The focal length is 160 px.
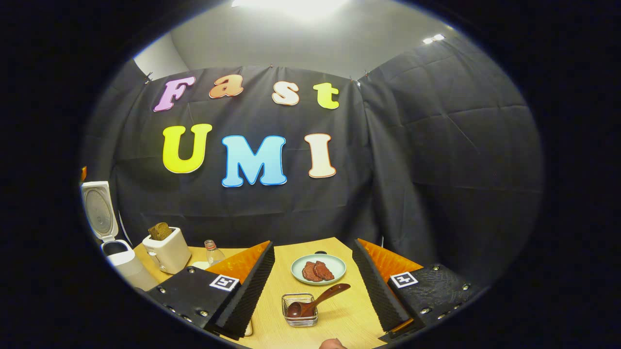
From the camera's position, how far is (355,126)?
0.99m

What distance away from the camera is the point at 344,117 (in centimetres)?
98.1

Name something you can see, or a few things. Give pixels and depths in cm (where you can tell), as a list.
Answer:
- wooden spoon (318, 302)
- wooden counter (334, 320)
- white toaster (167, 251)
- pale plate (319, 268): 45.5 cm
- chopstick holder (300, 310)
- small bottle (212, 250): 30.8 cm

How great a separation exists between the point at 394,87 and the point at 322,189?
3.034ft

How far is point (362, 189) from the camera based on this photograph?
2.978 ft

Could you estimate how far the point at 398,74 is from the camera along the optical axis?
0.71 meters

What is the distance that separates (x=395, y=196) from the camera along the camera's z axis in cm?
76.2

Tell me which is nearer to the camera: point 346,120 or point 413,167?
point 413,167

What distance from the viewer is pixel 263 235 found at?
2.458ft

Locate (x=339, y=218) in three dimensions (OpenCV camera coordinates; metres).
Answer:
(0.162, 0.278, 0.871)

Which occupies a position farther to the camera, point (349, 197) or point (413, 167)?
point (349, 197)

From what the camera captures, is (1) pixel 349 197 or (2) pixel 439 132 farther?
(1) pixel 349 197

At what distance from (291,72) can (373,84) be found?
0.64m

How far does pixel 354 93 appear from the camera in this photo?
1053 mm

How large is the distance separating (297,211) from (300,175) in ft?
0.73

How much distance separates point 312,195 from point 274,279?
1.767 feet

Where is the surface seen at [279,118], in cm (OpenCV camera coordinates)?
(-18.8, -38.8, 84.5)

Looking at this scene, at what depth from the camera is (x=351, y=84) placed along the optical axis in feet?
3.54
